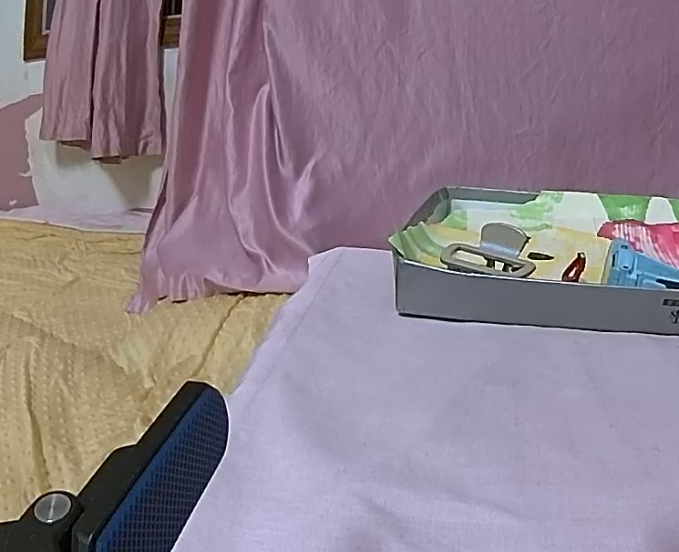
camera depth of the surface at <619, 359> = 29.0 cm
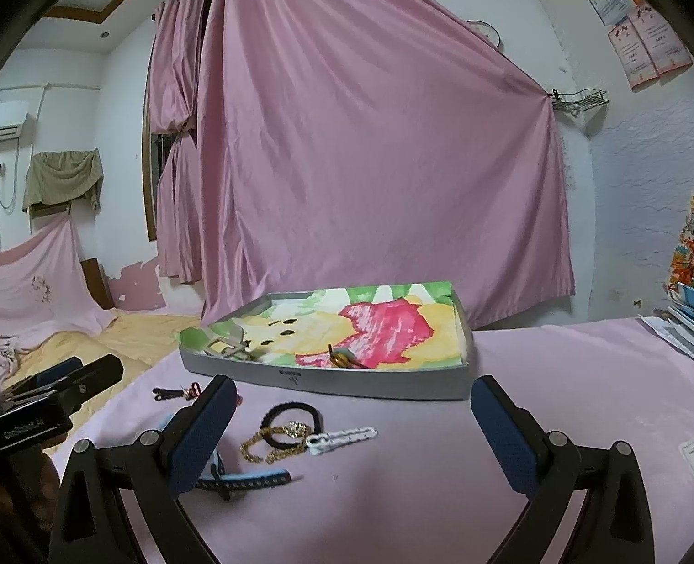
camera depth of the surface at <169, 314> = 159.3 cm
